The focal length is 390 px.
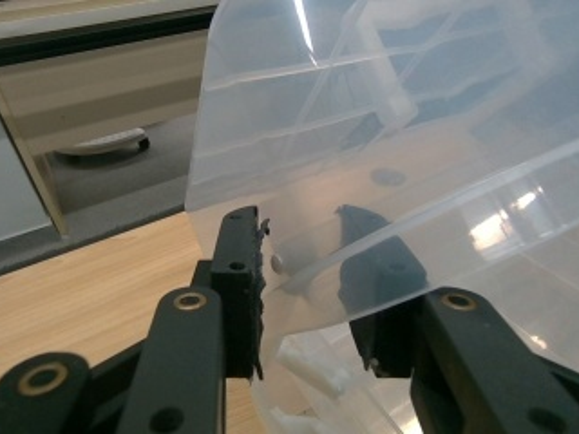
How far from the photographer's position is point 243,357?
8.3 cm

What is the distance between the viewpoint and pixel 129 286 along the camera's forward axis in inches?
13.00

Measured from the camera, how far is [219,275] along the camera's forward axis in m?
0.080

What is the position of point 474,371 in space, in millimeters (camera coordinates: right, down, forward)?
(27, 23, 59)

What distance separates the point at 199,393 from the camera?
2.09 inches

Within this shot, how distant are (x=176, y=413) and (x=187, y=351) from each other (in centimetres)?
1.1

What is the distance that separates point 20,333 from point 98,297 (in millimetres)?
63

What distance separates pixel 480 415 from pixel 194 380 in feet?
0.131

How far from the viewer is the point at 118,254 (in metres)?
0.352

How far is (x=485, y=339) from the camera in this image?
67 millimetres

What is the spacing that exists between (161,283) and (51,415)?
298mm

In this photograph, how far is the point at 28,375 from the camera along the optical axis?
0.056 metres

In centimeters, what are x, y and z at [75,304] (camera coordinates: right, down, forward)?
(-17.9, 7.4, 31.4)

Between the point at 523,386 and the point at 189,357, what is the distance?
0.048 m

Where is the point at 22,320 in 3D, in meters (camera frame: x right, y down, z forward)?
(-0.217, 0.085, 0.301)

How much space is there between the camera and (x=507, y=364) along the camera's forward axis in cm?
6.1

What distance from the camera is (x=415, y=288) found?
8.0cm
